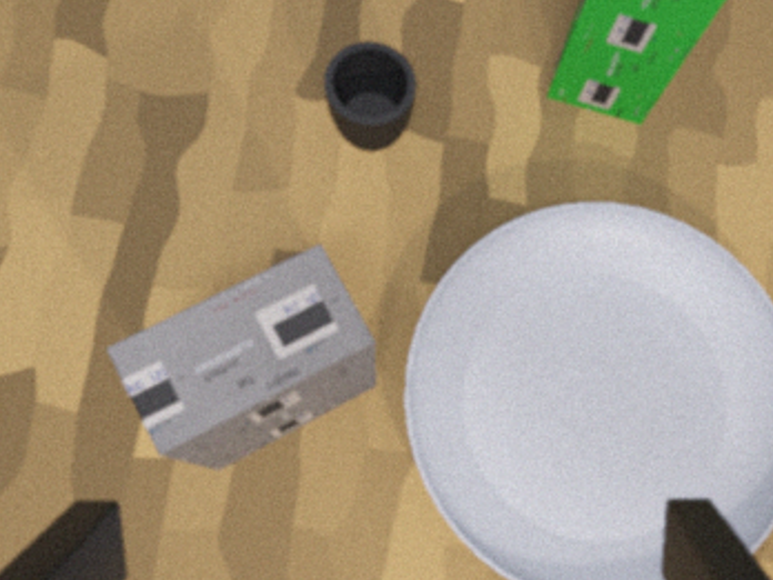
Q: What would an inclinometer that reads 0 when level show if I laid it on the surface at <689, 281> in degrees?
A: 28°
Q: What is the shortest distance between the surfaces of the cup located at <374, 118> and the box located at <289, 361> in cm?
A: 10.1cm
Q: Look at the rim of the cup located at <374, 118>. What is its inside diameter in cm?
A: 4.4cm
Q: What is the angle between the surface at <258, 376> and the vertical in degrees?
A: 90°
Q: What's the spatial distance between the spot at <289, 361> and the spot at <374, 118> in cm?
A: 17.9cm
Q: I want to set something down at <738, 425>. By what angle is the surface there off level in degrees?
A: 23°
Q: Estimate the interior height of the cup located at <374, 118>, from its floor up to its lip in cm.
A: 4.3cm
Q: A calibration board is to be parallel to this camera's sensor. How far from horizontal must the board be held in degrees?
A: 16°
